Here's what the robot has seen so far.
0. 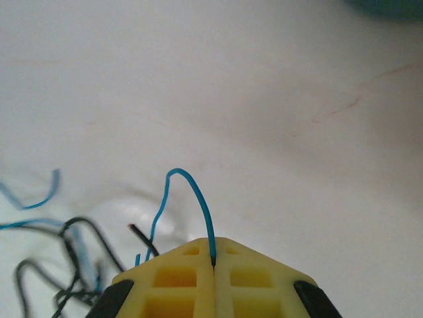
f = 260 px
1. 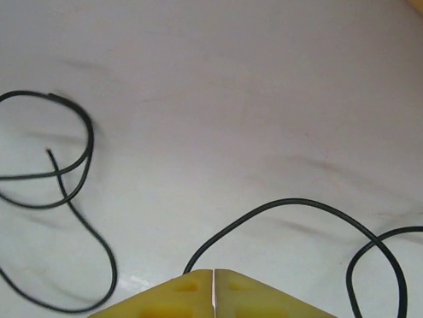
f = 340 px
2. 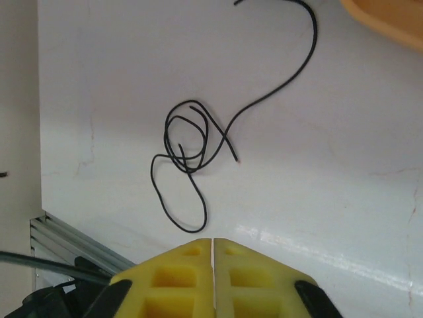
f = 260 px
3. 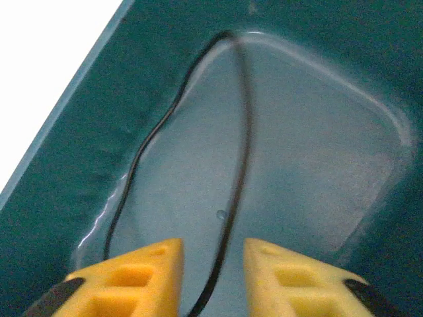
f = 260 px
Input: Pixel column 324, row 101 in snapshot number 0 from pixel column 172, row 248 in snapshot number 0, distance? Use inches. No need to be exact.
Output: Around 5 inches
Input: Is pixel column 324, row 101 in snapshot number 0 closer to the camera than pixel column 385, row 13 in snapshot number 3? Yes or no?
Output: No
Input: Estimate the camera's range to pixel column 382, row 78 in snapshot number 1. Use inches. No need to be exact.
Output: Around 8 inches
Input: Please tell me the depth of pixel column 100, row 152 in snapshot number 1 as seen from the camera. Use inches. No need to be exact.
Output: Around 10 inches
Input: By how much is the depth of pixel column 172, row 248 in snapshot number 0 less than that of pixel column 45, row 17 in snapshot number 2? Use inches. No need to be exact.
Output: 14 inches
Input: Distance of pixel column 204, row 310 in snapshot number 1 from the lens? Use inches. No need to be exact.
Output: Around 3 inches
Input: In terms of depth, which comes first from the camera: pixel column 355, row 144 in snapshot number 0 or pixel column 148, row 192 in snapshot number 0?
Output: Pixel column 355, row 144 in snapshot number 0
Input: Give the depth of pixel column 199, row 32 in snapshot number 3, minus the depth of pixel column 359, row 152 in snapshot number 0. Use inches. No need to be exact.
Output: 1 inch
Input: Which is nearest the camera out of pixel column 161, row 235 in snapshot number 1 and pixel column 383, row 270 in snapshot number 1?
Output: Pixel column 383, row 270 in snapshot number 1
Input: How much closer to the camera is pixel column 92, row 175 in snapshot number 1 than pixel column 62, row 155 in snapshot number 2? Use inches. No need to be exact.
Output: 11 inches
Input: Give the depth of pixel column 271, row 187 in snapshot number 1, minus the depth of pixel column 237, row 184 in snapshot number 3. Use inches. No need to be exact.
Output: 2 inches
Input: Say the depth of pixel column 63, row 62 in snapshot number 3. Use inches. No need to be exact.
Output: Around 8 inches
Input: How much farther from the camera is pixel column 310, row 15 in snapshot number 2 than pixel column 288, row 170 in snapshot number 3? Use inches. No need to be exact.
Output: 4 inches
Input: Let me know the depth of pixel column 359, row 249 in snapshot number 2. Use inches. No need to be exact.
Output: Around 9 inches
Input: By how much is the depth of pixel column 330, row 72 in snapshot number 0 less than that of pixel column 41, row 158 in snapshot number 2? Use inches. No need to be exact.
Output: 18 inches
